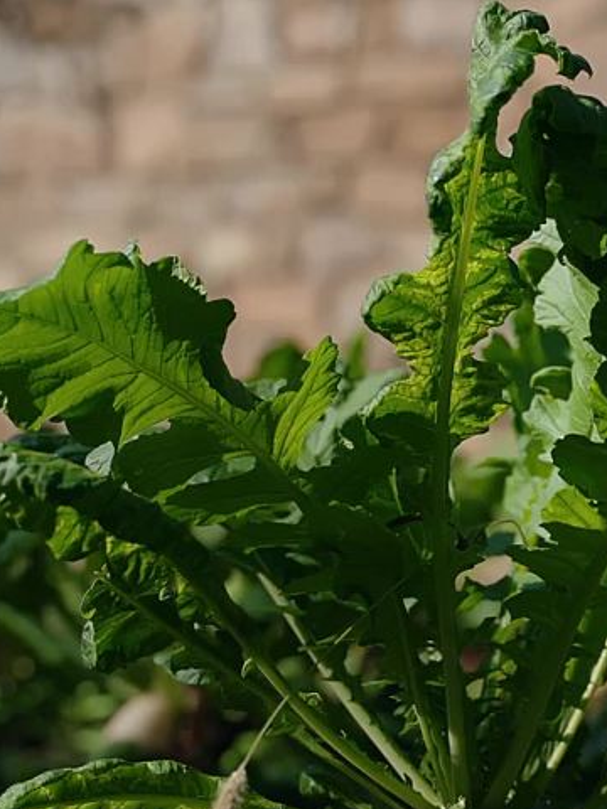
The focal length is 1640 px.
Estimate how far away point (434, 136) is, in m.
4.066
